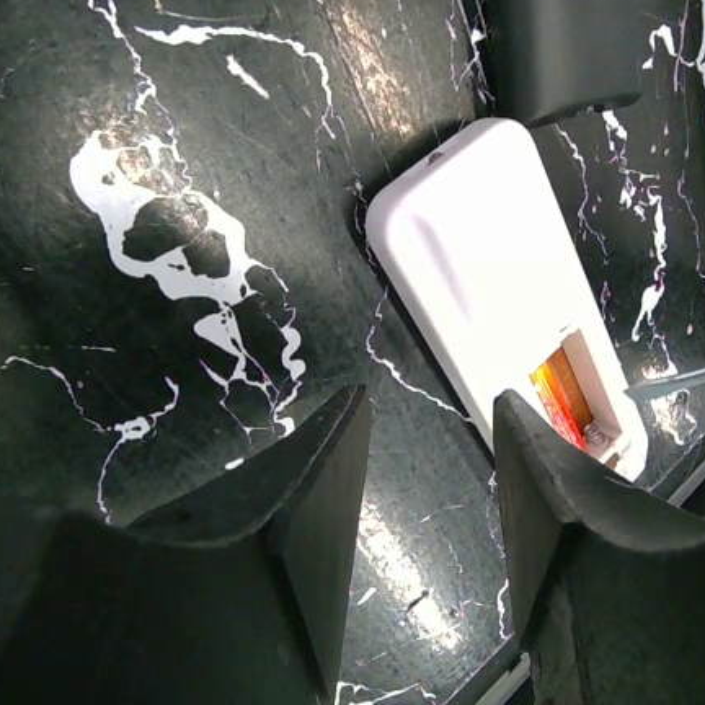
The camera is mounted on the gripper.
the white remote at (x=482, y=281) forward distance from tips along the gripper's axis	28 mm
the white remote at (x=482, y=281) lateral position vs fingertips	Right 13 mm
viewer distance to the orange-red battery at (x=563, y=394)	186 mm
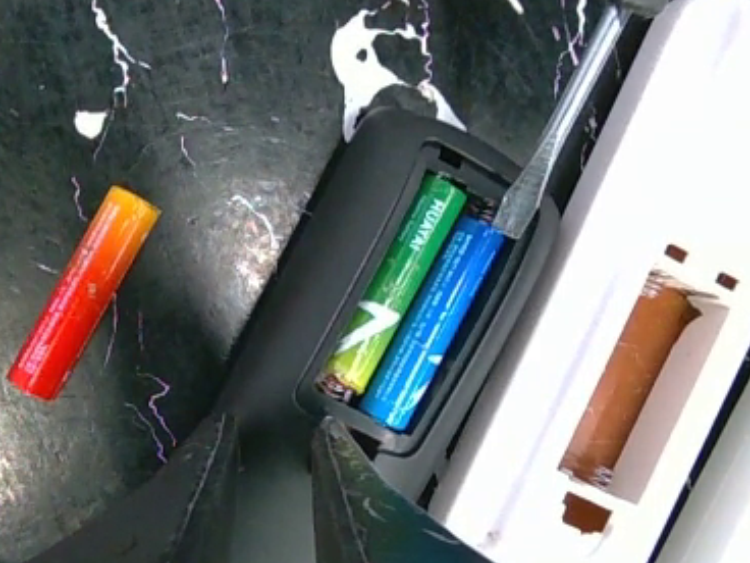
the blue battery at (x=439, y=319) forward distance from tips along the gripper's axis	19 mm
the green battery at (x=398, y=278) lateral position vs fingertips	Right 24 mm
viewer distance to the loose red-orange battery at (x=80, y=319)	151 mm
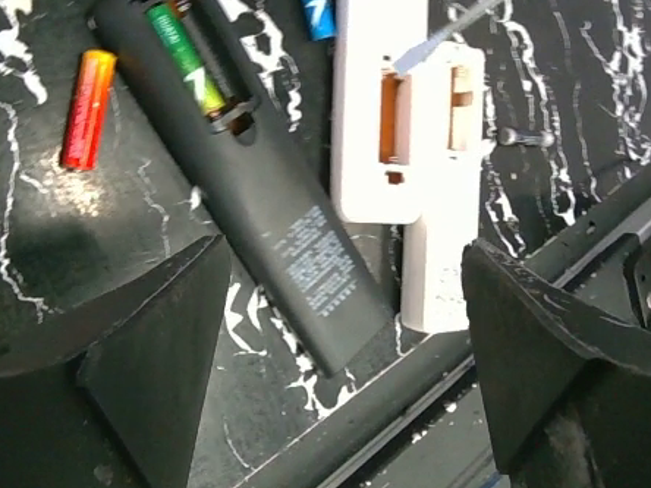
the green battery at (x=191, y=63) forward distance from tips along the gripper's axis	86 mm
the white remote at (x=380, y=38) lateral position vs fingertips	Right 15 mm
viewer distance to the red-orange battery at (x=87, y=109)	201 mm
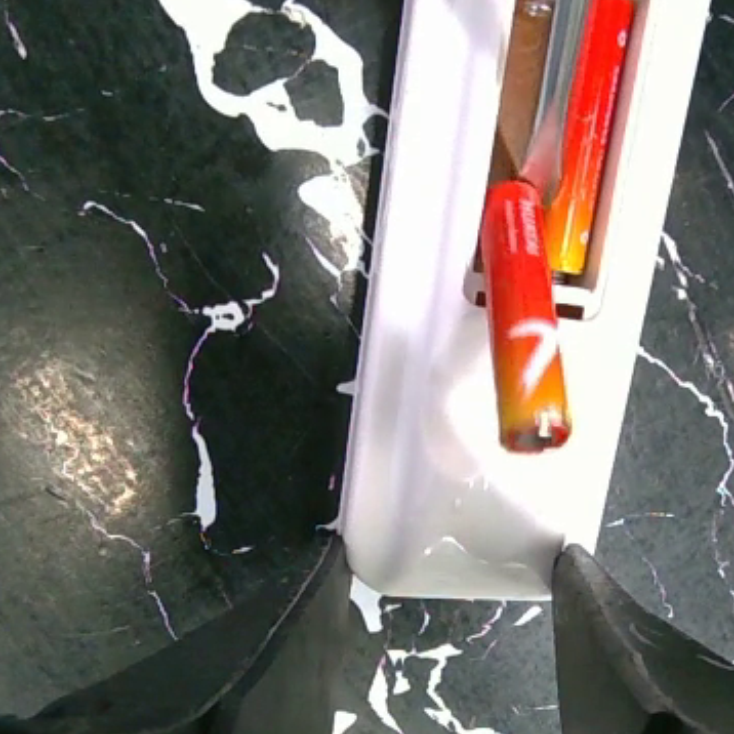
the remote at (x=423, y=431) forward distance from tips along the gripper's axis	11 mm
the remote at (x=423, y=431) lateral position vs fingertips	Left 4 mm
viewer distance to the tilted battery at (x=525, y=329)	111 mm
